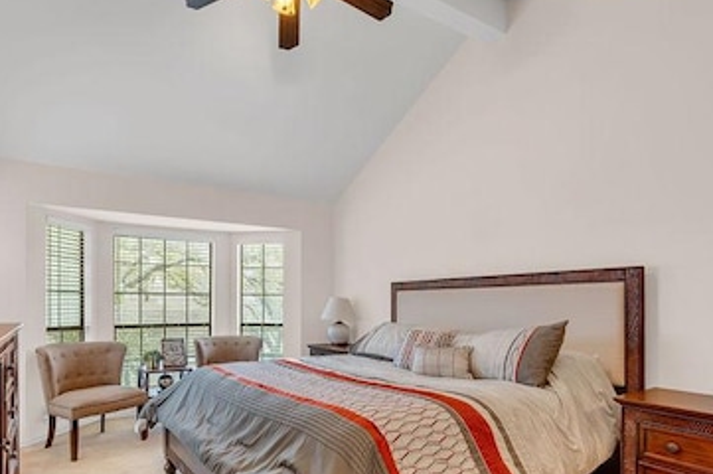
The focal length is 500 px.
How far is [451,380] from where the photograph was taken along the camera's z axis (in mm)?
2868

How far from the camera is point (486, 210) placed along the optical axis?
3994 mm

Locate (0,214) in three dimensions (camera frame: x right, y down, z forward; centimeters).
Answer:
(-276, -17, 367)

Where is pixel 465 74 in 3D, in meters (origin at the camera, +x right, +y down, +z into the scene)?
(0.83, -1.25, 4.29)

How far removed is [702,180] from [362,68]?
2.40 m

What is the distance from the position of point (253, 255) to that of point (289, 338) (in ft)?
3.37

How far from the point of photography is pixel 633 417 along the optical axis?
2.48 metres

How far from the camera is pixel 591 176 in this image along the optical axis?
134 inches

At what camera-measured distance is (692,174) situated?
2.98 meters

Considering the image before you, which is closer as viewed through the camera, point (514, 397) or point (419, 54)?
point (514, 397)

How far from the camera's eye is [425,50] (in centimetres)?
427

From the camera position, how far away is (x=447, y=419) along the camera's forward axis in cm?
207

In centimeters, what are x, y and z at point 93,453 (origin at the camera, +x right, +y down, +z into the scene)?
(-205, 169, 351)

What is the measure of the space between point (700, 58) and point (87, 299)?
4893 mm

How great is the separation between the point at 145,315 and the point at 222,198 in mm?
1463

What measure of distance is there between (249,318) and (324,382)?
9.82 ft

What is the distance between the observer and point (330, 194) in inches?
216

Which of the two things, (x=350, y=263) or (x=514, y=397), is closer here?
(x=514, y=397)

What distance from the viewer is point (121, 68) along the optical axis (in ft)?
11.2

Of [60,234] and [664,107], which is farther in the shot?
[60,234]

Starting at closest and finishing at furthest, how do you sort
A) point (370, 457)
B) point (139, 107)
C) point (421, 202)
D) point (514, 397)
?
1. point (370, 457)
2. point (514, 397)
3. point (139, 107)
4. point (421, 202)

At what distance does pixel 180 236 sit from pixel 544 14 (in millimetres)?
3762

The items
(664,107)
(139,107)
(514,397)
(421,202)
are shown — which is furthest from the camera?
(421,202)
